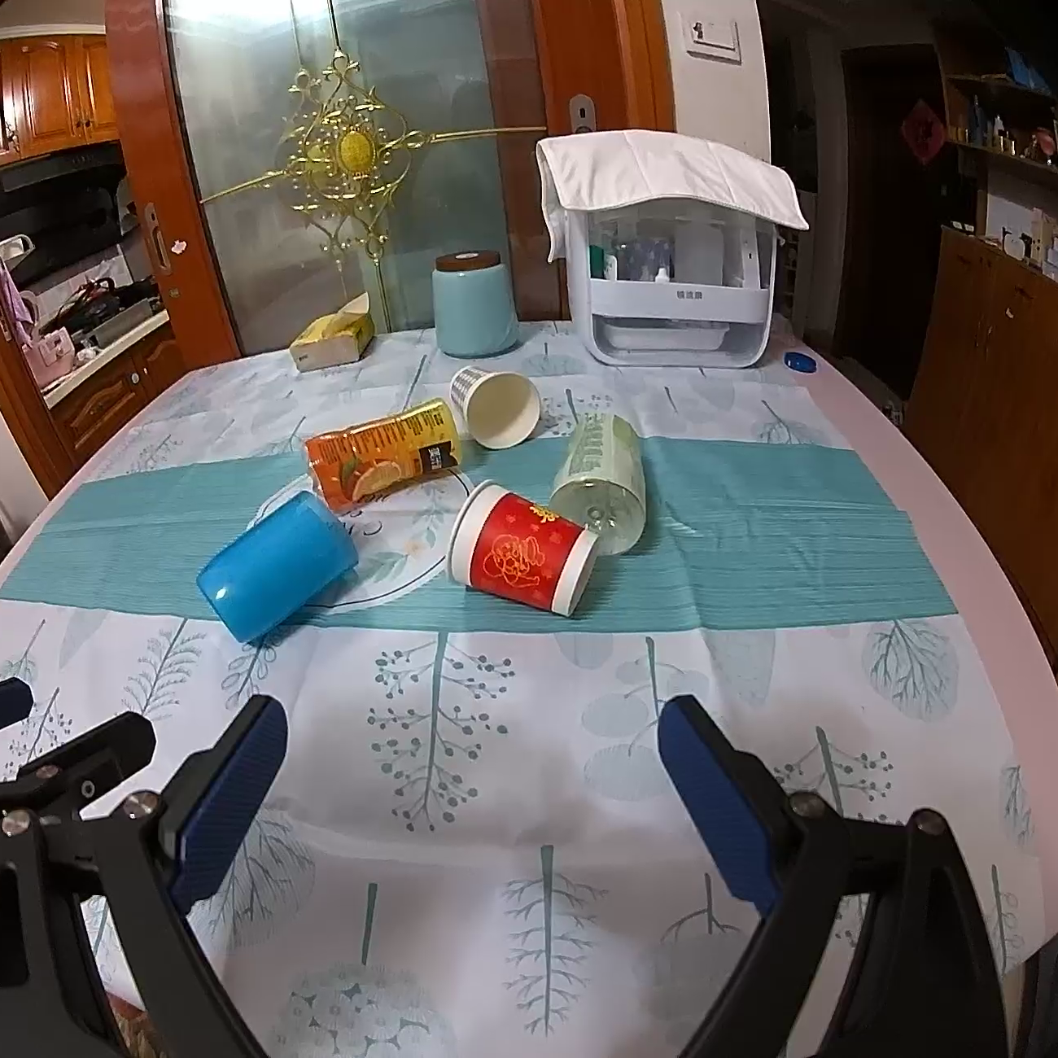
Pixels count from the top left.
object width the orange juice bottle located at x=355, y=465 - 5.6 centimeters
distance camera to the tissue box located at x=332, y=339 - 64.1 centimeters
approx. length of the orange juice bottle located at x=355, y=465 - 11.9 centimeters
